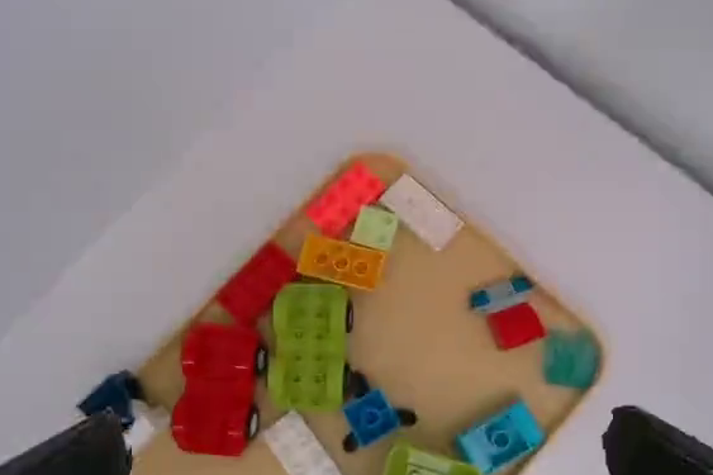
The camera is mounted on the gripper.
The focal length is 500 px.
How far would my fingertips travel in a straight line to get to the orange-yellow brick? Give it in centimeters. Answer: Around 30.2 cm.
